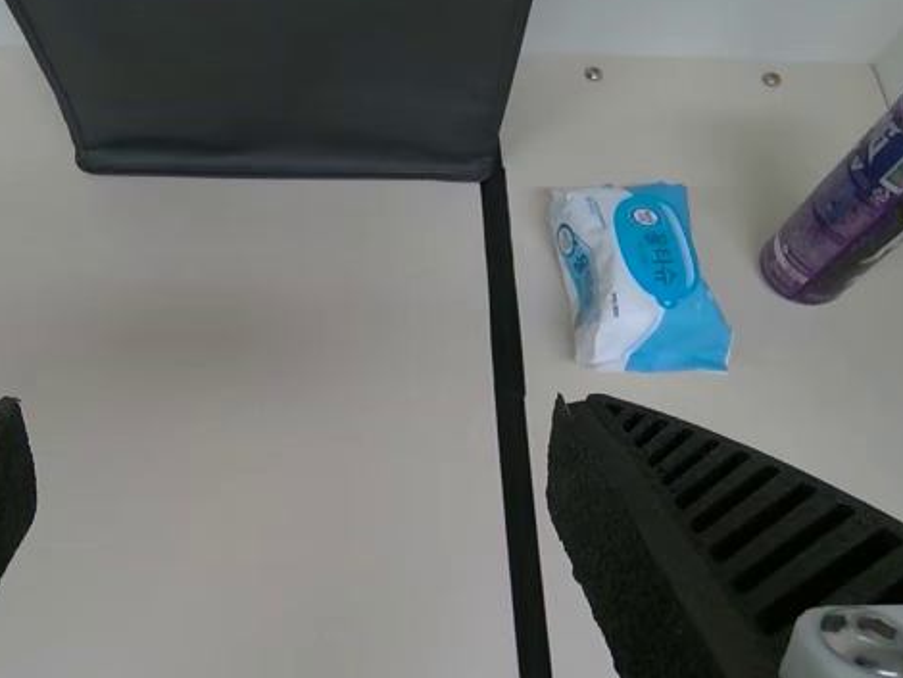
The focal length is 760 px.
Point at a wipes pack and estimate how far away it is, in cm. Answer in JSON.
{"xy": [648, 314], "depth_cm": 43.7}
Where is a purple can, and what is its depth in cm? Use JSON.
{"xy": [896, 179], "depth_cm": 39.7}
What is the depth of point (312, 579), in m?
0.423
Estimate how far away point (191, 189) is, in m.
0.536
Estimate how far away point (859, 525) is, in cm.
7.8
